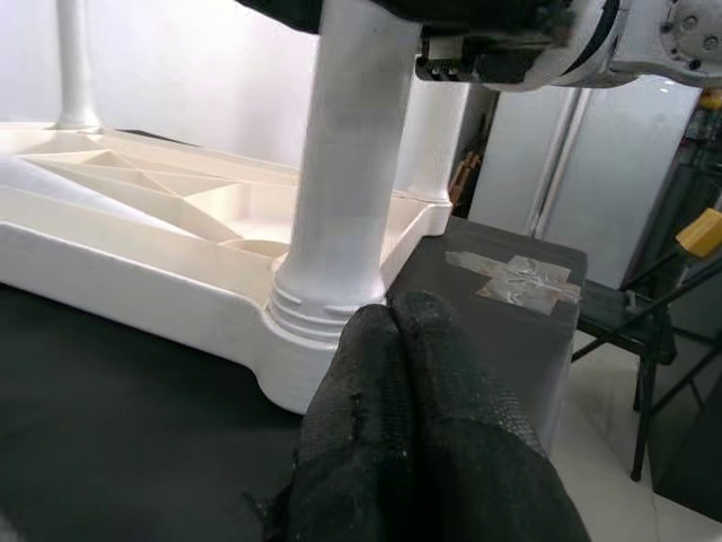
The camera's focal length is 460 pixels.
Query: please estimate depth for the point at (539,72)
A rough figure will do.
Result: 8 inches
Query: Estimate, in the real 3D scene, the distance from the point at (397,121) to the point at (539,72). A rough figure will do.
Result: 3 inches
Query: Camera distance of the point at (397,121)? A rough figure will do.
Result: 7 inches
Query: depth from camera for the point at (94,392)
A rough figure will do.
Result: 8 inches
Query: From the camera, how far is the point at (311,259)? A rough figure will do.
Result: 8 inches
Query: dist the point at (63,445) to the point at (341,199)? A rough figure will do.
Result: 6 inches
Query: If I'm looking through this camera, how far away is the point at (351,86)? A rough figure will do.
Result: 7 inches
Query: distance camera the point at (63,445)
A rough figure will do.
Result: 7 inches
